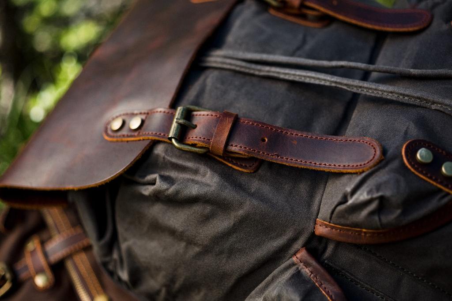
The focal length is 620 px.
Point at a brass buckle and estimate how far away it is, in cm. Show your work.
Location: (178, 127)
Edge pixels: (182, 106), (186, 150)
Apparent size = √((186 - 182)² + (150 - 106)²) = 44 px
Physical size ≈ 3.4 cm
Distance from the camera = focal length · physical size / apparent size = 620 · 3.4 / 44 = 47.9 cm
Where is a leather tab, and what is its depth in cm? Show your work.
Location: (222, 133)
Edge pixels: (214, 154), (229, 112)
Apparent size = √((229 - 214)² + (154 - 112)²) = 45 px
Physical size ≈ 3.3 cm
Distance from the camera = focal length · physical size / apparent size = 620 · 3.3 / 45 = 45.5 cm
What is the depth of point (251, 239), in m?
0.452
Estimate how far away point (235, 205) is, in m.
0.450
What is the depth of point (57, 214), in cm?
58.9
